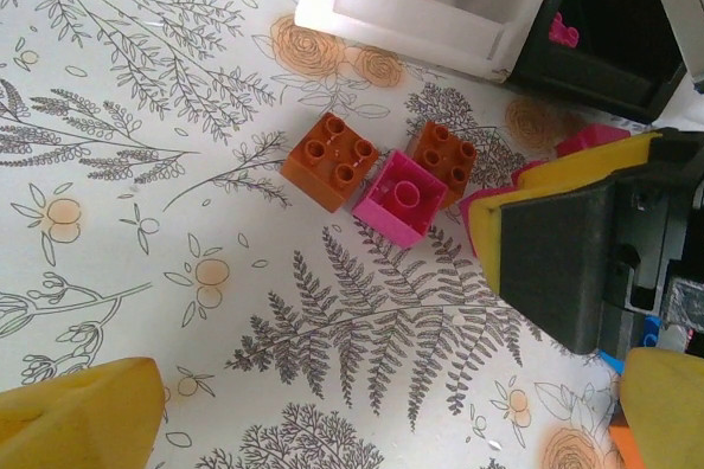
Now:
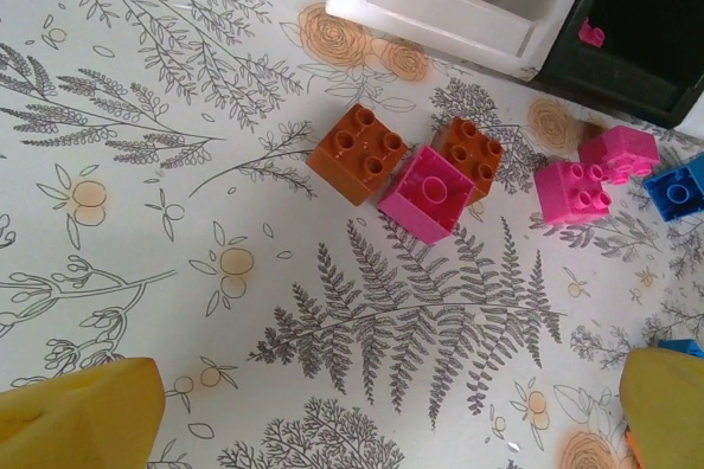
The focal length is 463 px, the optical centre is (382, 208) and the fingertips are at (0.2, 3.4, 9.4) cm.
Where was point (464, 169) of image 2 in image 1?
[436, 173]
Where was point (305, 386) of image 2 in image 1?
[282, 392]
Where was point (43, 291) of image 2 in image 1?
[19, 309]
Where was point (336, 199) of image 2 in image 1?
[310, 207]
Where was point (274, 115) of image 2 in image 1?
[247, 127]
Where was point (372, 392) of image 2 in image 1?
[350, 396]
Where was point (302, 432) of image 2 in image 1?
[280, 438]
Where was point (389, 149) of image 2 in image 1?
[360, 156]
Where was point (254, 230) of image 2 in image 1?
[229, 240]
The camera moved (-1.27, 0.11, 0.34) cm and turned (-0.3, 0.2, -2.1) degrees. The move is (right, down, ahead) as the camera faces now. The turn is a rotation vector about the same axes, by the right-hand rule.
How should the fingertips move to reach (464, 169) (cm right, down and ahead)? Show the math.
Match in image 1: (436, 173)
Lens distortion: small
Corrected for the turn = (436, 173) rotated by (0.3, -0.2, 2.1) degrees = (436, 173)
Parallax in x = 436 − 464 = -28 px
Pixels from centre = 436 − 382 = 54 px
Depth = (focal length × move right − pixels from centre × move ahead) / parallax = (463 × (-1.27) − 54 × 0.34) / (-28) = (-588.01 − 18.36) / (-28) = -606.37 / (-28) = 21.7 cm
Right of the camera = (x − centre x) × depth / focal length = (464 − 382) × 21.7 / 463 = 3.8 cm
Down from the camera = (y − centre y) × depth / focal length = (169 − 208) × 21.7 / 463 = -1.8 cm
Offset = (right, down, depth) − fingertips = (3.8, -1.8, 21.7) − (0.2, 3.4, 9.4) = (3.6, -5.2, 12.3) cm
Is that point where the fingertips would close? no
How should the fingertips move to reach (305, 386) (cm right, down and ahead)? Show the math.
Match in image 1: (282, 392)
Lens distortion: small
Corrected for the turn = (282, 392) rotated by (0.3, -0.2, 2.1) degrees = (274, 386)
Parallax in x = 274 − 305 = -31 px
Pixels from centre = 274 − 382 = -108 px
Depth = (focal length × move right − pixels from centre × move ahead) / parallax = (463 × (-1.27) − (-108) × 0.34) / (-31) = (-588.01 − (-36.72)) / (-31) = -551.29 / (-31) = 17.8 cm
Right of the camera = (x − centre x) × depth / focal length = (305 − 382) × 17.8 / 463 = -3.0 cm
Down from the camera = (y − centre y) × depth / focal length = (386 − 208) × 17.8 / 463 = 6.8 cm
Offset = (right, down, depth) − fingertips = (-3.0, 6.8, 17.8) − (0.2, 3.4, 9.4) = (-3.2, 3.4, 8.4) cm
Is that point where the fingertips would close? no
